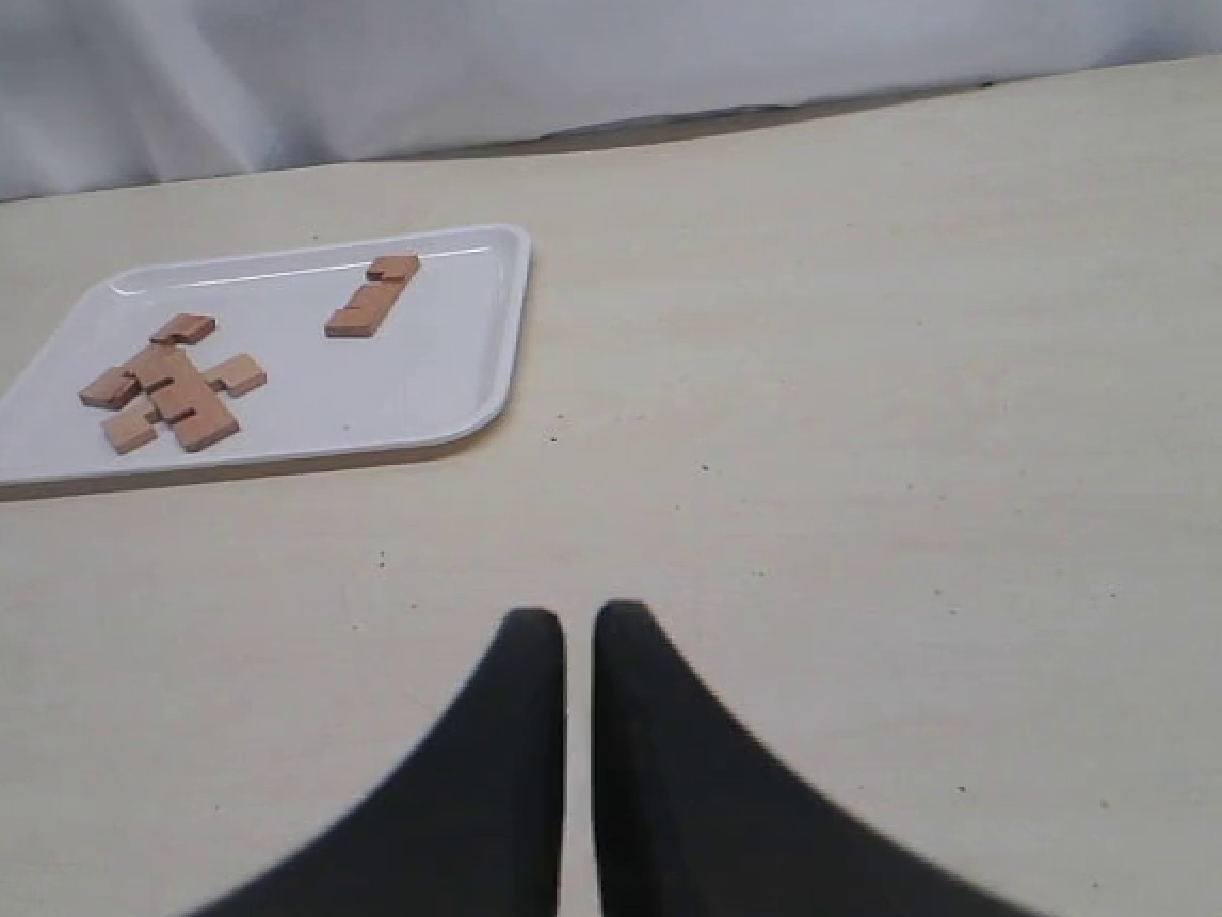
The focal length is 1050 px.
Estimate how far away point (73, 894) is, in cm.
29.5
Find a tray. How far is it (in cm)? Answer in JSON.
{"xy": [446, 374], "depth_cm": 47.8}
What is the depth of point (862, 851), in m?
0.07
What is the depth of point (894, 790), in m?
0.29
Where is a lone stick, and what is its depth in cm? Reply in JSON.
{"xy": [374, 297], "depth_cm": 53.2}
